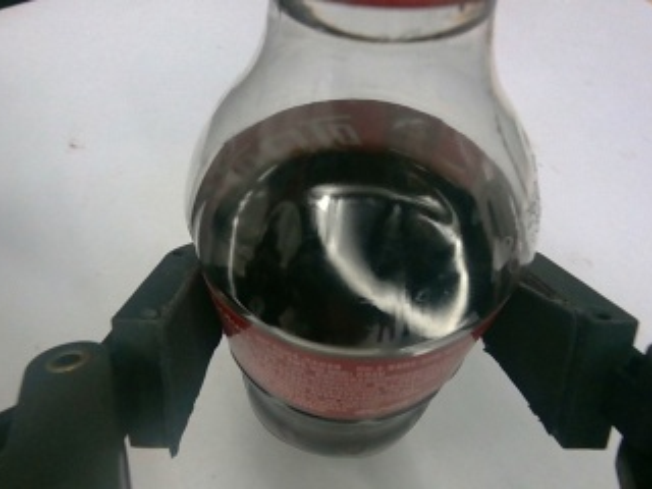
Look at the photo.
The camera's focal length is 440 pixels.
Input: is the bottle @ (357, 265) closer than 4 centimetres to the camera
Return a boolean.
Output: false
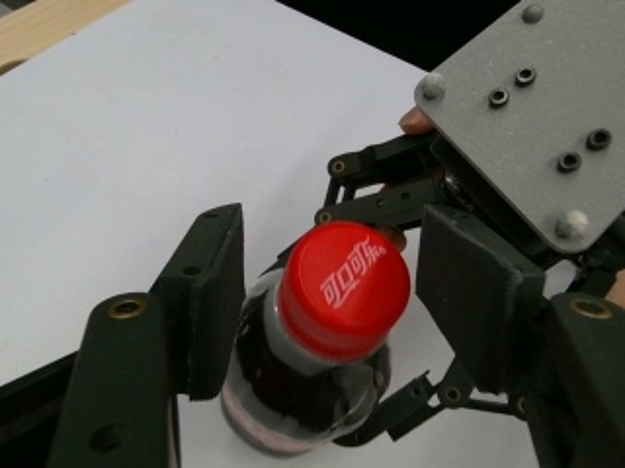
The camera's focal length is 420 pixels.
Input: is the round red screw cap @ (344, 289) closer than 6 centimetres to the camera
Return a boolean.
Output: false
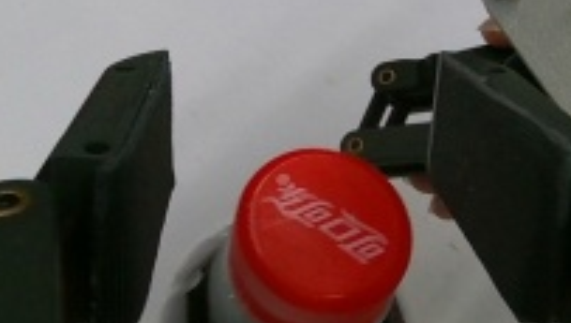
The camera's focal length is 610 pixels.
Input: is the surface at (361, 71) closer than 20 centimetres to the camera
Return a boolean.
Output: false
